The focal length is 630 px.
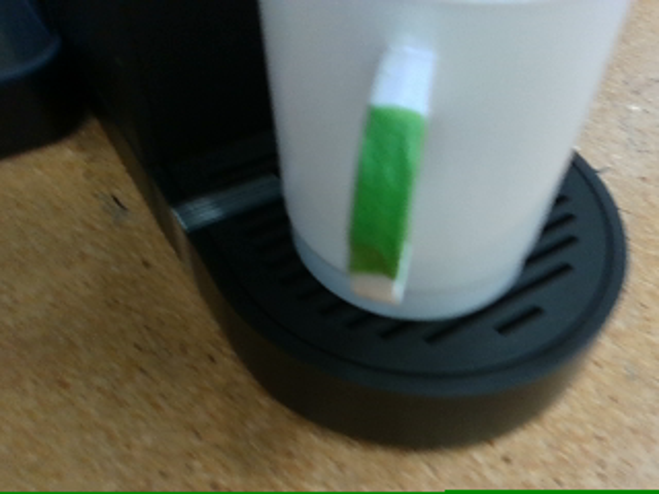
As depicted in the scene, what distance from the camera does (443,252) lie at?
5.19 inches

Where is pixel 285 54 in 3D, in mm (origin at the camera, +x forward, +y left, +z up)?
(113, 10, 34)

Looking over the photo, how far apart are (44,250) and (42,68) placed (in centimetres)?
6.6

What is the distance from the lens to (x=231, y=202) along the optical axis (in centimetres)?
17.7

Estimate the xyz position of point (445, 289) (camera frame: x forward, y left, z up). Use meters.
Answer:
(0.143, -0.024, -0.010)

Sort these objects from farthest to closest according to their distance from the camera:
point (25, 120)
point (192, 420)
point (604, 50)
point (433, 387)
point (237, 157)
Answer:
point (25, 120), point (237, 157), point (192, 420), point (433, 387), point (604, 50)

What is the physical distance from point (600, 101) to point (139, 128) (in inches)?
7.43

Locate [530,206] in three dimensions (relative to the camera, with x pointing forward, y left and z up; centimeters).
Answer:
(13.1, -3.9, 0.8)

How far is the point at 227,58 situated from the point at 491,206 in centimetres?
8.9

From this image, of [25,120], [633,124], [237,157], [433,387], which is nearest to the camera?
[433,387]

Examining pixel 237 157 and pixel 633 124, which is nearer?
pixel 237 157

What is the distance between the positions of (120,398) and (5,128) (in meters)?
0.115

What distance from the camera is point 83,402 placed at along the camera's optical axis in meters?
0.168

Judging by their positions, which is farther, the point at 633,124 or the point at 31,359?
the point at 633,124

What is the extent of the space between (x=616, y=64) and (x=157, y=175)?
0.213 meters

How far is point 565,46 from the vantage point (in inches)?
3.90

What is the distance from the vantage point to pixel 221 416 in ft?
0.545

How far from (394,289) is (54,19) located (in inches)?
7.18

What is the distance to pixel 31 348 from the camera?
0.179m

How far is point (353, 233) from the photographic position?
8.6 cm

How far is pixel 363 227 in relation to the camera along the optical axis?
0.085m

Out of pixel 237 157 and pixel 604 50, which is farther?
pixel 237 157

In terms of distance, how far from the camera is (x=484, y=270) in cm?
14.2
